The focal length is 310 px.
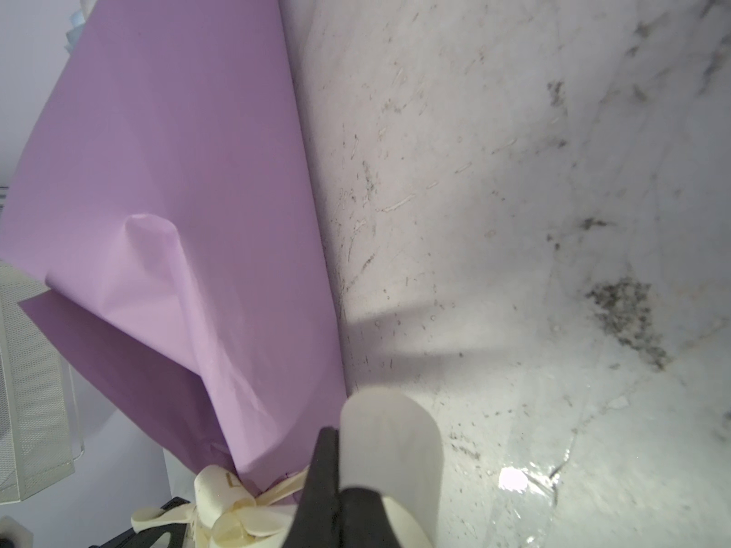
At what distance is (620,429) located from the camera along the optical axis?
0.112 m

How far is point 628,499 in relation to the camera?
0.113 meters

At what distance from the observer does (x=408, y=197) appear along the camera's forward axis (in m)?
0.151

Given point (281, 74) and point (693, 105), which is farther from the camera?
point (281, 74)

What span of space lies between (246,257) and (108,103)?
0.263 feet

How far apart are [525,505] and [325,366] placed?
10.6 cm

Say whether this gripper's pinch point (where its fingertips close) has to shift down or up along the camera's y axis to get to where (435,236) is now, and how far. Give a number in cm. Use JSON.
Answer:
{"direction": "up", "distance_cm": 6.4}

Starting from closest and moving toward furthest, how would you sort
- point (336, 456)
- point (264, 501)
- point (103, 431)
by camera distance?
point (336, 456), point (264, 501), point (103, 431)

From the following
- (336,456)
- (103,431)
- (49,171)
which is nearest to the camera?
(336,456)

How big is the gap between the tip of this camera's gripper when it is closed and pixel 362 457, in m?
0.019

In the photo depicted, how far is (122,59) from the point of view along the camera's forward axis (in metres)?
0.115

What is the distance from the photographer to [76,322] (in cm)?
12.8

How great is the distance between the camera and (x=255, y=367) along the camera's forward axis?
146mm

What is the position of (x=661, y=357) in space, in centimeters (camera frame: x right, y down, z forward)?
(8.9, 2.3, 10.3)

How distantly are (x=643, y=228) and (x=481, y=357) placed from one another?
0.226 feet

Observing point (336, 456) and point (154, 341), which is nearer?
point (336, 456)

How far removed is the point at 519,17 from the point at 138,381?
0.221 m

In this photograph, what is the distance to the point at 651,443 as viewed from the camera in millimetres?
107

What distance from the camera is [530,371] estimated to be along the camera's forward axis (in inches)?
5.00

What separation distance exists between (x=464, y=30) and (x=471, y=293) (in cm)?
10.0

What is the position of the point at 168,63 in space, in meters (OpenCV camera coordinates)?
(-0.087, -0.087, 0.125)

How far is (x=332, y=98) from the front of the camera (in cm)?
17.4

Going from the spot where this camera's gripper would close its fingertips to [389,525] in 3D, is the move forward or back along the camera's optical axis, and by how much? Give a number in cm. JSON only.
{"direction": "back", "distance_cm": 3.4}

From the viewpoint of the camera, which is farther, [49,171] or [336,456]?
[49,171]

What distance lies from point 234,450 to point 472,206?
0.157 m

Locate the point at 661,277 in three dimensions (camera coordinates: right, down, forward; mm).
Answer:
(87, 1, 101)

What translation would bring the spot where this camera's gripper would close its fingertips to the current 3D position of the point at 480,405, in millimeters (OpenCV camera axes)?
(60, 6, 47)
